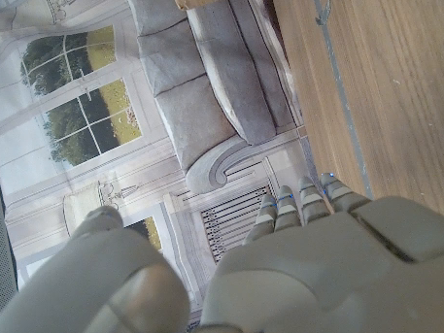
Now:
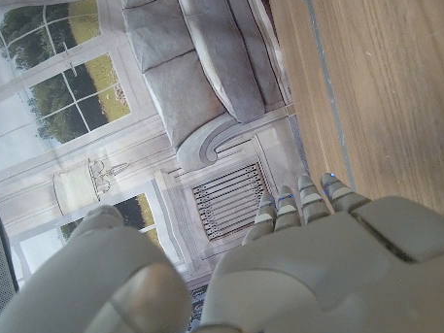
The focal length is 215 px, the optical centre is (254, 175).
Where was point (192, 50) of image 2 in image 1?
[204, 75]
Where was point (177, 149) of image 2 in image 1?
[186, 171]
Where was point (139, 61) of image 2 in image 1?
[151, 86]
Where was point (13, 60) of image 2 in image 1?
[32, 86]
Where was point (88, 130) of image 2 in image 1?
[100, 153]
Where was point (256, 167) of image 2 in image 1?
[267, 190]
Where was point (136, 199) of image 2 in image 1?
[144, 222]
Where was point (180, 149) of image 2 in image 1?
[189, 172]
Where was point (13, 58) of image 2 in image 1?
[32, 85]
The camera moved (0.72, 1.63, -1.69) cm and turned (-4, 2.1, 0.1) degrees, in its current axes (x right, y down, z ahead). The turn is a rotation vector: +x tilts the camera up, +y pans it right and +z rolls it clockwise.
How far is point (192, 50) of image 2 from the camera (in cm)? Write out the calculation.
Same point in image 1: (204, 75)
Lens distortion: small, but non-square pixels can throw off triangulation
Depth by eye ~ 53.7 cm
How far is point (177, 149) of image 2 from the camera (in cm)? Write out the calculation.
Same point in image 1: (186, 171)
Lens distortion: small
Corrected for the turn = (186, 171) rotated by (4, -2.1, -0.1) degrees = (177, 156)
Disparity in y = 156 - 149 = 7 px, too small to triangulate
Depth by eye ~ 55.6 cm
